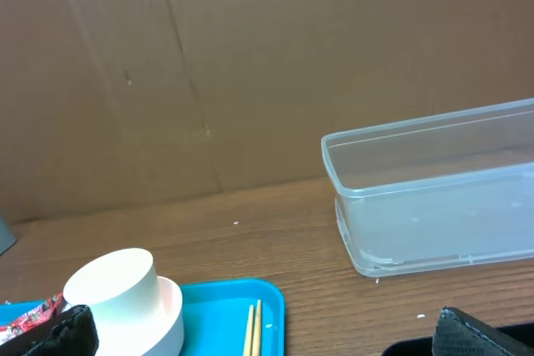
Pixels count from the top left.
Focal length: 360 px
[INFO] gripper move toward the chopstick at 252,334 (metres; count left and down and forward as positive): [0.011, 0.184, 0.174]
